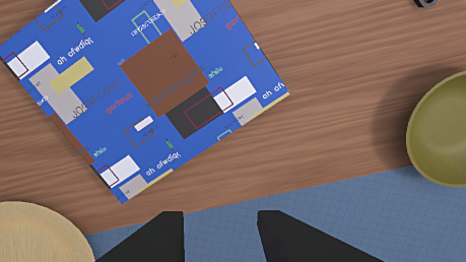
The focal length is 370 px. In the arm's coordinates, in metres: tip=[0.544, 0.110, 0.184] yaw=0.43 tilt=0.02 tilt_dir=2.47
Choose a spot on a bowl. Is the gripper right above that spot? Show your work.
Bowl: pixel (460, 129)
Spot straight below the gripper: (192, 63)
Gap right in the image ≈ 0.257 m
Gap up in the image ≈ -0.070 m
Image right, in the arm's axes = (cos(yaw), sin(yaw)) = (cos(0.43), sin(0.43)) = (0.909, 0.417)
Image up, in the arm's axes = (-sin(yaw), cos(yaw)) = (-0.417, 0.909)
Move = gap right * image right + gap up * image up = 0.257 * (0.909, 0.417) + (-0.070) * (-0.417, 0.909) = (0.263, 0.044) m
New position = tip + move = (0.544, 0.110) + (0.263, 0.044) = (0.807, 0.154) m
Distance to move = sqrt(0.263^2 + 0.044^2) = 0.267 m
Lined up (within 0.02 m)? 0.267 >= 0.02, so no
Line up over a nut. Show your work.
Nut: pixel (430, 0)
Spot straight below the gripper: (192, 63)
Gap right in the image ≈ 0.209 m
Gap up in the image ≈ 0.050 m
Image right, in the arm's axes = (cos(yaw), sin(yaw)) = (cos(0.43), sin(0.43)) = (0.909, 0.417)
Image up, in the arm's axes = (-sin(yaw), cos(yaw)) = (-0.417, 0.909)
Move = gap right * image right + gap up * image up = 0.209 * (0.909, 0.417) + 0.050 * (-0.417, 0.909) = (0.169, 0.133) m
New position = tip + move = (0.544, 0.110) + (0.169, 0.133) = (0.713, 0.243) m
Distance to move = sqrt(0.169^2 + 0.133^2) = 0.215 m
Lined up to begin with (within 0.02 m)? 0.215 >= 0.02, so no
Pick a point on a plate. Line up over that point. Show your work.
Plate: pixel (14, 257)
Spot straight below the gripper: (192, 63)
Gap right in the image ≈ -0.188 m
Gap up in the image ≈ -0.209 m
Image right, in the arm's axes = (cos(yaw), sin(yaw)) = (cos(0.43), sin(0.43)) = (0.909, 0.417)
Image up, in the arm's axes = (-sin(yaw), cos(yaw)) = (-0.417, 0.909)
Move = gap right * image right + gap up * image up = -0.188 * (0.909, 0.417) + (-0.209) * (-0.417, 0.909) = (-0.084, -0.268) m
New position = tip + move = (0.544, 0.110) + (-0.084, -0.268) = (0.460, -0.158) m
Distance to move = sqrt((-0.084)^2 + (-0.268)^2) = 0.281 m
Lined up to begin with (within 0.02 m)? 0.281 >= 0.02, so no
